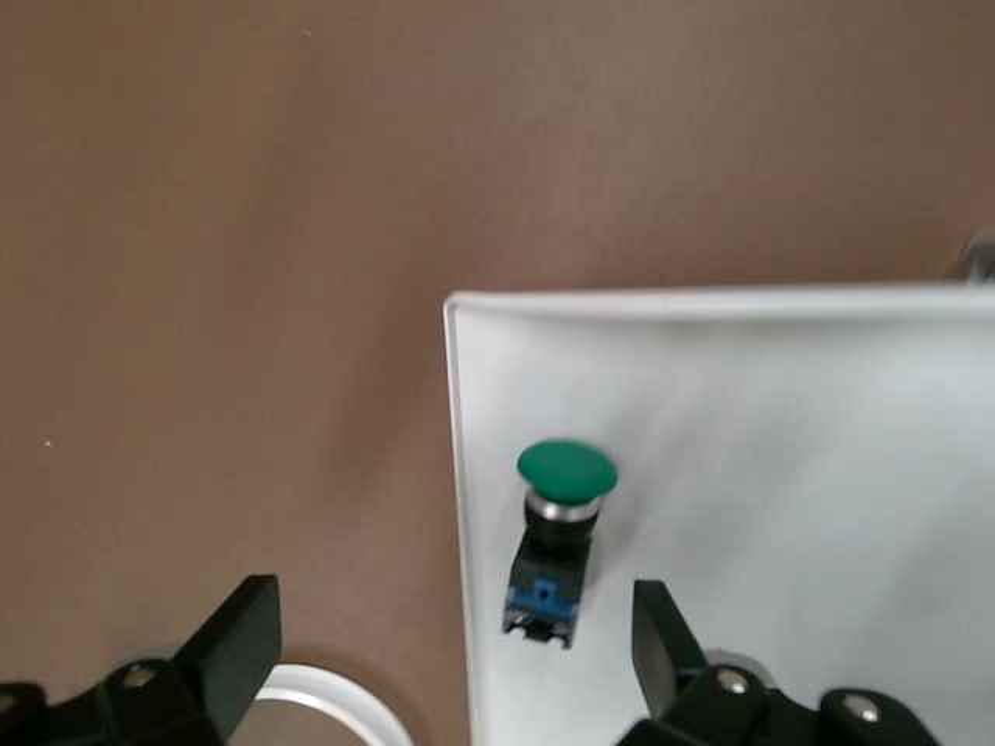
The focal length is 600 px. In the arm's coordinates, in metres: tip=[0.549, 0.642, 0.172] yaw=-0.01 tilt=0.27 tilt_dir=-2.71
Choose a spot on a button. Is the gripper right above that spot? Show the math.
Button: pixel (555, 533)
Spot straight below the gripper: (555, 415)
Gap right in the image ≈ 0.009 m
Gap up in the image ≈ -0.040 m
Image right, in the arm's axes = (cos(yaw), sin(yaw)) = (cos(-0.01), sin(-0.01)) = (1.000, -0.010)
Image up, in the arm's axes = (-sin(yaw), cos(yaw)) = (0.010, 1.000)
Move = gap right × image right + gap up × image up = 0.009 × (1.000, -0.010) + (-0.040) × (0.010, 1.000) = (0.009, -0.040) m
Target = tip + move = (0.549, 0.642) + (0.009, -0.040) = (0.558, 0.602) m
Distance to move = √(0.009² + (-0.040)²) = 0.041 m
Lined up (within 0.02 m)? 0.041 ≥ 0.02, so no
